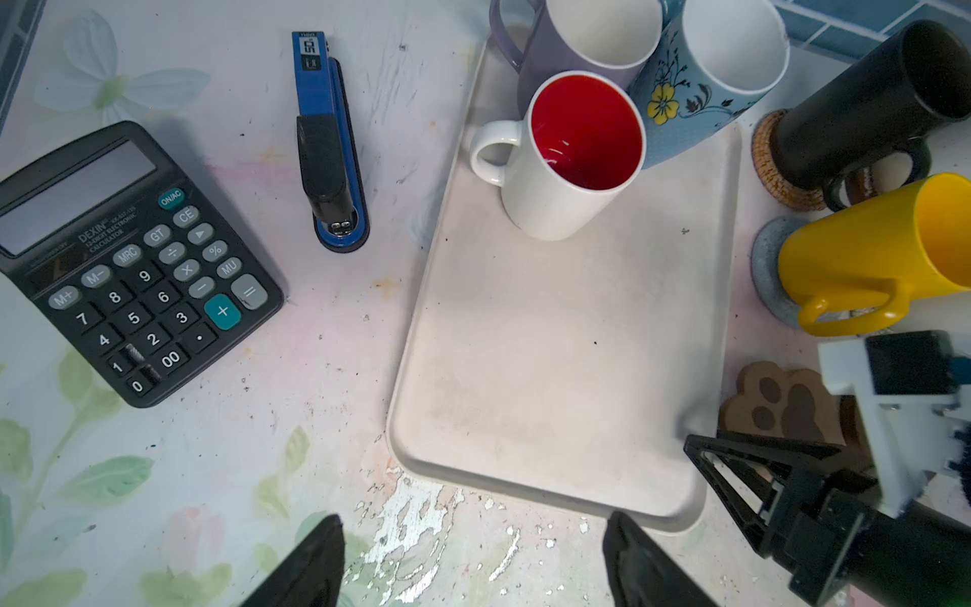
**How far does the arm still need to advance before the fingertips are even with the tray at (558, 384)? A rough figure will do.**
Around 17 centimetres.

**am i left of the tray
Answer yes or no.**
Yes.

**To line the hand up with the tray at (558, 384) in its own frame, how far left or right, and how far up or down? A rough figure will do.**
Right: 7 centimetres, down: 8 centimetres.

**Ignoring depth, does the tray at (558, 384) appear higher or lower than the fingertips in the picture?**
Higher.

